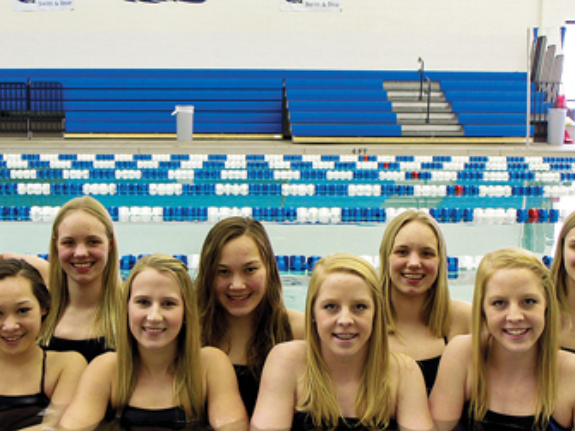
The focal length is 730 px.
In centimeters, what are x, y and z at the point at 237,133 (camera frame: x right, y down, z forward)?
(-95, -155, 1385)

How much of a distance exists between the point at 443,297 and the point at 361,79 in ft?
40.4

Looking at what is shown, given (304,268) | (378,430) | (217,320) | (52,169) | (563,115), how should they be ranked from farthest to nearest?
(563,115) > (52,169) > (304,268) > (217,320) > (378,430)

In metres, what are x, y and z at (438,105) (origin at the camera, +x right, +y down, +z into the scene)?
(2.80, -2.04, 13.86)

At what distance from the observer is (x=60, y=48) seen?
1392cm

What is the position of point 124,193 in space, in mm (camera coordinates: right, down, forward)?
(-1660, -226, 7391)

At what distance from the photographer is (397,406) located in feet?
6.22

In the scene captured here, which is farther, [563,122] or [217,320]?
[563,122]

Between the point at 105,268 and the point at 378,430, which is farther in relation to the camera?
the point at 105,268

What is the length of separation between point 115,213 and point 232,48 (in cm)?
887

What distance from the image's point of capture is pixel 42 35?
13.9m

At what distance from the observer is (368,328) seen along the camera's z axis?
1816 mm

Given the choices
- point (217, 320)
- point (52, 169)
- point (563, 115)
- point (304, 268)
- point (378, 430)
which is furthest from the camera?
point (563, 115)

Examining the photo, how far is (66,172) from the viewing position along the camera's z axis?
29.0ft

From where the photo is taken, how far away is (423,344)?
230 cm

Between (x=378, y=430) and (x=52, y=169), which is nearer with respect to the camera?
(x=378, y=430)

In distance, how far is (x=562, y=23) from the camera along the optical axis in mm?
14303

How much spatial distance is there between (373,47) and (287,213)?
8980 millimetres

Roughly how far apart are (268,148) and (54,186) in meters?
4.72

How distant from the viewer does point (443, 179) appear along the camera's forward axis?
9.08 metres

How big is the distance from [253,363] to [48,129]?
40.6ft

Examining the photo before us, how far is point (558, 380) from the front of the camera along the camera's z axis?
1893mm

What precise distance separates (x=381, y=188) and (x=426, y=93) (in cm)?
663
